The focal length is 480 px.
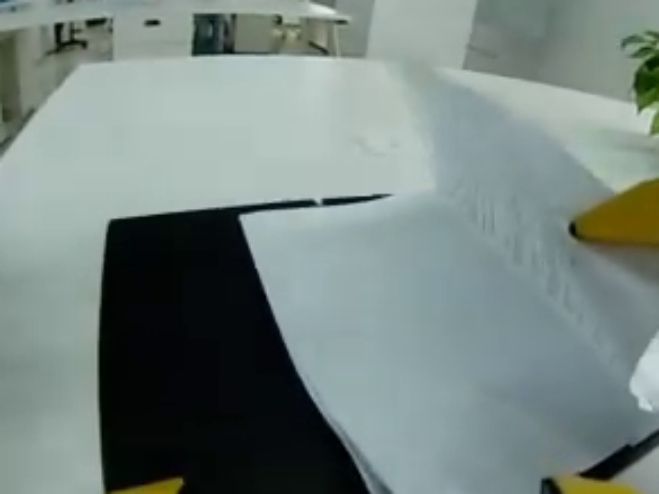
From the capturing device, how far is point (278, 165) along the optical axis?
494 mm

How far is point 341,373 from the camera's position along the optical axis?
25.7 centimetres

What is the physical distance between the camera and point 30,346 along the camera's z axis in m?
0.246

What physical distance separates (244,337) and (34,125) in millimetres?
524

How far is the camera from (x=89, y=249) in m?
0.335

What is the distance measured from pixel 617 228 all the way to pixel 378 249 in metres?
0.217

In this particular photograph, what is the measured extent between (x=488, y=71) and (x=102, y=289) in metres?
3.710

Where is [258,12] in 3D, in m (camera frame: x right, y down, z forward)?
(-0.390, -1.228, 2.265)

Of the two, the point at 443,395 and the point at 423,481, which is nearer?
the point at 423,481

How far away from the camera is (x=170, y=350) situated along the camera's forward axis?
0.854 ft

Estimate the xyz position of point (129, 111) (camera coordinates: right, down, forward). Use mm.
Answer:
(-285, -193, 616)

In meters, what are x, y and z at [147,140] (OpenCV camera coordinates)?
(-0.217, -0.127, 0.528)

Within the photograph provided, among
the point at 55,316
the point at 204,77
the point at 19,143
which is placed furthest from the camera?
the point at 204,77

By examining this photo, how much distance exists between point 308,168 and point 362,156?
0.078 m

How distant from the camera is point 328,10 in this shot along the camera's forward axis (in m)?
2.481

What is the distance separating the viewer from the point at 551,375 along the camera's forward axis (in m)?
0.260

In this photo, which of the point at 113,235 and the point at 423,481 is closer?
the point at 423,481

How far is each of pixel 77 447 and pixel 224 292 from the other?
0.144m

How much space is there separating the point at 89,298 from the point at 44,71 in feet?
13.029

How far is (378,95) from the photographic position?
0.797 m

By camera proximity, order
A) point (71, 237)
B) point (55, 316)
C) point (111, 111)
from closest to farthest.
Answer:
point (55, 316), point (71, 237), point (111, 111)

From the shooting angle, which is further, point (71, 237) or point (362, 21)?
point (362, 21)

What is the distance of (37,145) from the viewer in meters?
0.506
